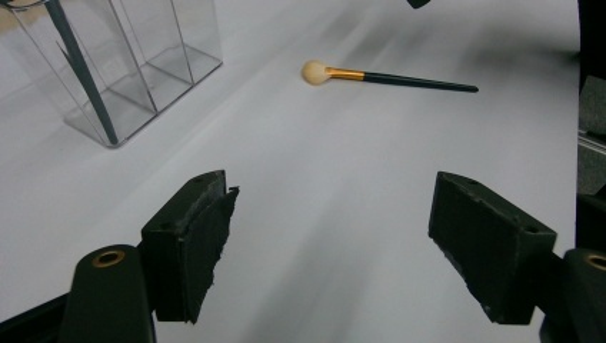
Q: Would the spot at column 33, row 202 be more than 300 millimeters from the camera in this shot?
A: No.
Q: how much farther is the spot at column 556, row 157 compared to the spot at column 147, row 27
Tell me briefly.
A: My estimate is 47 millimeters.
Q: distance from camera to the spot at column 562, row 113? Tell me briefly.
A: Maybe 277 millimeters.
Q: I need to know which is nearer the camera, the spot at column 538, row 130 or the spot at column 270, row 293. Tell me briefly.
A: Going with the spot at column 270, row 293.
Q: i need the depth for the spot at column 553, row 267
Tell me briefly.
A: The depth is 68 millimeters.
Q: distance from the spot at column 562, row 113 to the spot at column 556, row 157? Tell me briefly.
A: The distance is about 61 millimeters.
